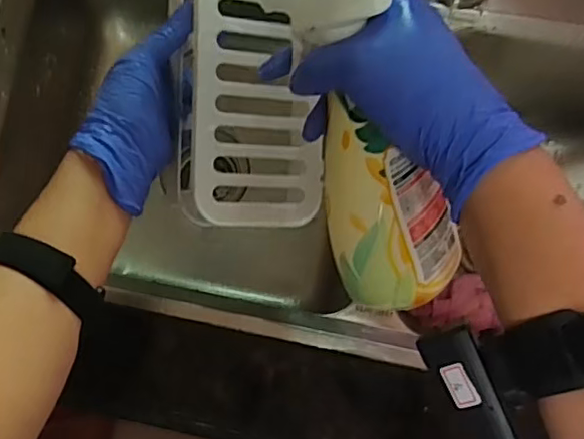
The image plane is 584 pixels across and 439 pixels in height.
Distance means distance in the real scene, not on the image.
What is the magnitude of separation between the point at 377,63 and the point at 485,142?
0.066 m

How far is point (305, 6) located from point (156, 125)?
12.8 centimetres

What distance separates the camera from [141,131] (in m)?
0.397

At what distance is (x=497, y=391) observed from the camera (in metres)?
0.313

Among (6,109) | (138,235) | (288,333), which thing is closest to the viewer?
(288,333)

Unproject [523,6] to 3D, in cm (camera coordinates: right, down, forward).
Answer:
(21.5, -19.6, 64.9)

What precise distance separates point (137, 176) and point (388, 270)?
174mm

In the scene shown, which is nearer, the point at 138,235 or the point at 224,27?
the point at 224,27

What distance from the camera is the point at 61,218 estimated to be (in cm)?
34.5

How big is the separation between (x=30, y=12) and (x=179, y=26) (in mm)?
256

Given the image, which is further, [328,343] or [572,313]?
[328,343]

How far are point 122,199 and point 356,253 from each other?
15.3 centimetres

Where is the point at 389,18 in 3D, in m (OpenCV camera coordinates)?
(0.045, -0.097, 0.326)

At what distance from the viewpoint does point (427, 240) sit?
37.1cm

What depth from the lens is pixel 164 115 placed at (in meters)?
0.421

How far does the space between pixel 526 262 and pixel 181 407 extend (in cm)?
29.6

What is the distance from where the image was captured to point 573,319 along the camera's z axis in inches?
11.03

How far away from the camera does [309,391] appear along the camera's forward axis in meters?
0.475

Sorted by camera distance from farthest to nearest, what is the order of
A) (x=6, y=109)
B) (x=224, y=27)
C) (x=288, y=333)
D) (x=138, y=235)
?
(x=138, y=235)
(x=6, y=109)
(x=288, y=333)
(x=224, y=27)

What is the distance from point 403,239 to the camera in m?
0.355

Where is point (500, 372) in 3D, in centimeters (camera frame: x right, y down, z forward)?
(10.5, 8.1, 31.1)

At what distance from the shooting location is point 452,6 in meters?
0.623
